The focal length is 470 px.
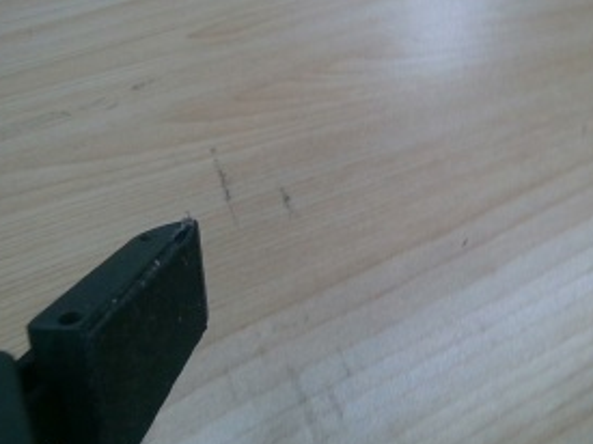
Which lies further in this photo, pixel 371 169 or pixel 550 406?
pixel 371 169

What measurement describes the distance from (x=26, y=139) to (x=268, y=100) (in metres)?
0.109

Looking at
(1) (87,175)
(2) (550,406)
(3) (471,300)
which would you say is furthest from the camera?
(1) (87,175)

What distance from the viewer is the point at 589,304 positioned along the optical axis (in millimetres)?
147

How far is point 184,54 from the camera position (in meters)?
0.242

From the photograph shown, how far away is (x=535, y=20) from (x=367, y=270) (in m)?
0.165

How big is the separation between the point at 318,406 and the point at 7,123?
19.2cm

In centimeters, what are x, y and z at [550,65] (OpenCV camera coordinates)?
(12.0, -7.4, 20.6)

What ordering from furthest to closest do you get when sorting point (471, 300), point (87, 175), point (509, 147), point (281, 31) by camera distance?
point (281, 31)
point (87, 175)
point (509, 147)
point (471, 300)

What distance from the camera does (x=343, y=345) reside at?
0.154m

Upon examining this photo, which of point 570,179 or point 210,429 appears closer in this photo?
point 210,429

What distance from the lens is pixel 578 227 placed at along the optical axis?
0.532 ft

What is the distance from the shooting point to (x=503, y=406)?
0.136m

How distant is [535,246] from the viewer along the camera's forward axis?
16.1 centimetres

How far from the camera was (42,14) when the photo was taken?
0.900 feet

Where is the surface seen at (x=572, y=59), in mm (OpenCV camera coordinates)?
(132, -78, 206)

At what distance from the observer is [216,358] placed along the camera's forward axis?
0.158 metres

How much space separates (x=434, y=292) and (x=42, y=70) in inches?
8.69

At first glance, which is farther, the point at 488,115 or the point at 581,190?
the point at 488,115

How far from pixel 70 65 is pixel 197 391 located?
7.15 inches

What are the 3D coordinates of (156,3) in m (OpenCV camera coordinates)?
(-0.077, -0.122, 0.268)

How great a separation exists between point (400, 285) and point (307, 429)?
2.19 inches

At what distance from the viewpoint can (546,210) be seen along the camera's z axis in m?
0.168
